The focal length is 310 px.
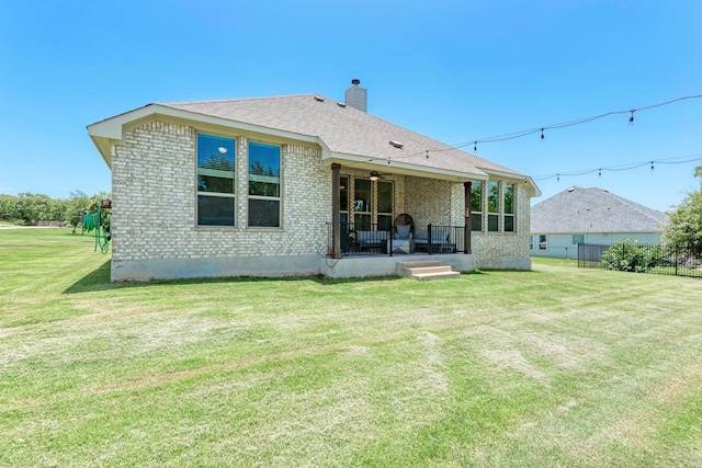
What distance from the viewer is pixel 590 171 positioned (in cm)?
1218

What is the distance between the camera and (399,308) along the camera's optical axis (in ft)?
17.4

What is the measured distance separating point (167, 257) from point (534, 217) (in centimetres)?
2942

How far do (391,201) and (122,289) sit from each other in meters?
8.71

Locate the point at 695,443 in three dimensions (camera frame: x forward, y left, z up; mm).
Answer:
(2057, -2261, -1373)

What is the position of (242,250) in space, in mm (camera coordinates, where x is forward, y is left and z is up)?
(7914, 2725, -415)

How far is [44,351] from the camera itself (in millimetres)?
3143

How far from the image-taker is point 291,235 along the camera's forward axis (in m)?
8.49

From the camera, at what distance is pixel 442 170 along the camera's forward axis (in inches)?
382

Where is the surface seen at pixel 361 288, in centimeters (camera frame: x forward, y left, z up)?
(696, -23, -122)

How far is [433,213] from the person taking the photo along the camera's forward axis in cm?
1174

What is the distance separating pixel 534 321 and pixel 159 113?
8.20 meters

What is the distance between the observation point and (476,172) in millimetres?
10523

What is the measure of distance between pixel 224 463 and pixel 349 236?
27.7 feet

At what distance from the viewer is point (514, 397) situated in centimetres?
254

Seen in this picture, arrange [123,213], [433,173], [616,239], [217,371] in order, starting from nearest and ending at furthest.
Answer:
[217,371] → [123,213] → [433,173] → [616,239]

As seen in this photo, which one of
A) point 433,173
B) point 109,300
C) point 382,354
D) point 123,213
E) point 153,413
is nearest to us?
point 153,413

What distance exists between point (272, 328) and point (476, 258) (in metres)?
9.58

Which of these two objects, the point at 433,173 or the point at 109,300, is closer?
the point at 109,300

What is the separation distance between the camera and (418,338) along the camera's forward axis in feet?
12.7

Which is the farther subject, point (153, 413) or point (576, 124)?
point (576, 124)

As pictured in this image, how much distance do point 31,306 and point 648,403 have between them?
7.58 metres

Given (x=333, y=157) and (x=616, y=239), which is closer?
(x=333, y=157)
